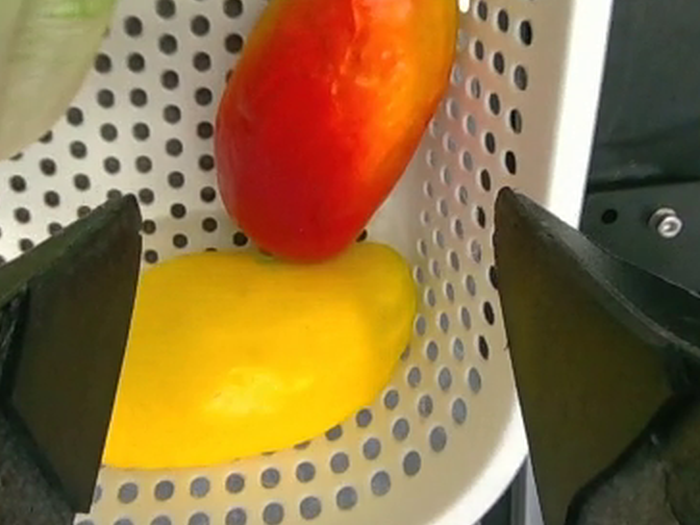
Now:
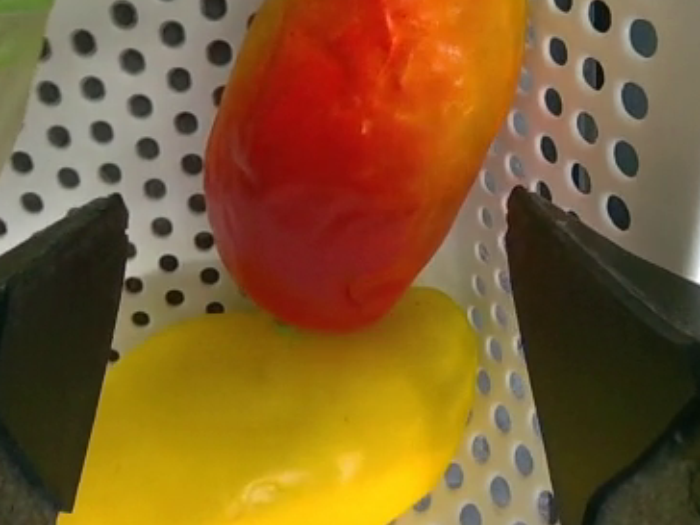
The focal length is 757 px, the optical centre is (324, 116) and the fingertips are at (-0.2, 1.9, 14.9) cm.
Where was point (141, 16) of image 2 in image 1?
[178, 9]
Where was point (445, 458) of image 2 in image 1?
[384, 380]
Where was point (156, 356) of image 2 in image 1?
[163, 277]
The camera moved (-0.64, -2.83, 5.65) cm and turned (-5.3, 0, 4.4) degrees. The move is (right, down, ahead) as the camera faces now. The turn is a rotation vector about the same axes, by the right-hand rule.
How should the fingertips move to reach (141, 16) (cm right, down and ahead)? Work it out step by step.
Same point in image 1: (178, 9)
Lens distortion: small
Without the rotation = (178, 9) rotated by (5.3, 0, -4.4) degrees = (165, -52)
Disparity in y = -52 - 16 = -68 px
Pixels from centre = -52 - 116 = -168 px
Depth = (focal length · move down - pixels from centre · move ahead) / disparity = (757 · (-2.83) - (-168) · 5.65) / (-68) = (-2142.31 - (-949.2)) / (-68) = -1193.11 / (-68) = 17.5 cm
Right of the camera = (x - centre x) · depth / focal length = (141 - 324) · 17.5 / 757 = -4.2 cm
Down from the camera = (y - centre y) · depth / focal length = (16 - 116) · 17.5 / 757 = -2.3 cm
From the fingertips = (right, down, depth) - fingertips = (-4.2, -2.3, 17.5) - (-0.2, 1.9, 14.9) = (-4.0, -4.2, 2.6) cm
Would closing now pinch that exact spot? no
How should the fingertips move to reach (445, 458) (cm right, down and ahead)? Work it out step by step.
Same point in image 1: (384, 380)
Lens distortion: small
Without the rotation = (384, 380) rotated by (5.3, 0, -4.4) degrees = (399, 299)
Disparity in y = 299 - 458 = -159 px
Pixels from centre = 299 - 116 = 183 px
Depth = (focal length · move down - pixels from centre · move ahead) / disparity = (757 · (-2.83) - 183 · 5.65) / (-159) = (-2142.31 - 1033.95) / (-159) = -3176.26 / (-159) = 20.0 cm
Right of the camera = (x - centre x) · depth / focal length = (445 - 324) · 20.0 / 757 = 3.2 cm
Down from the camera = (y - centre y) · depth / focal length = (458 - 116) · 20.0 / 757 = 9.0 cm
From the fingertips = (right, down, depth) - fingertips = (3.2, 9.0, 20.0) - (-0.2, 1.9, 14.9) = (3.4, 7.1, 5.1) cm
Would closing now pinch that exact spot? no
